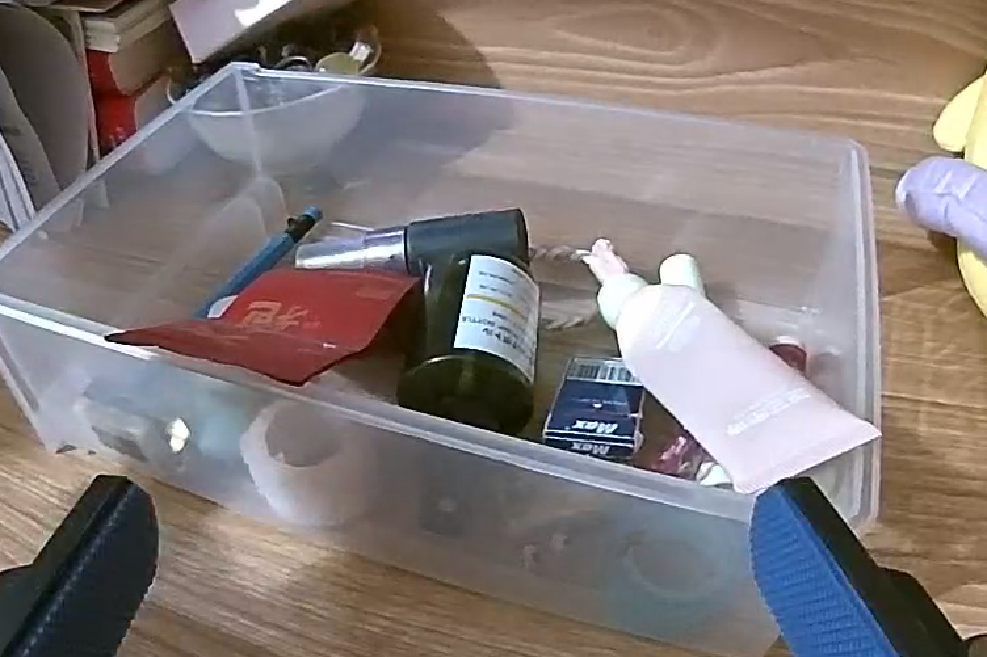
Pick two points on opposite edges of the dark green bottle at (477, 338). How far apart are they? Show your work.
Physical span ≈ 3.4 cm
Edge pixels: (424, 326), (536, 352)
Apparent span = √((536 - 424)² + (352 - 326)²) = 115 px
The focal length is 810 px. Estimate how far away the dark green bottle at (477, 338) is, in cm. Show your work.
Distance from the camera = focal length · physical span / apparent span = 810 · 3.4 / 115 = 23.9 cm
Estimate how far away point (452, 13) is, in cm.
40.5
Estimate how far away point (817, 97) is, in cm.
36.0
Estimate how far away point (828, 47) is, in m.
0.344
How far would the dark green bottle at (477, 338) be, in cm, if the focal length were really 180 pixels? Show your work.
Distance from the camera = focal length · physical span / apparent span = 180 · 3.4 / 115 = 5.3 cm
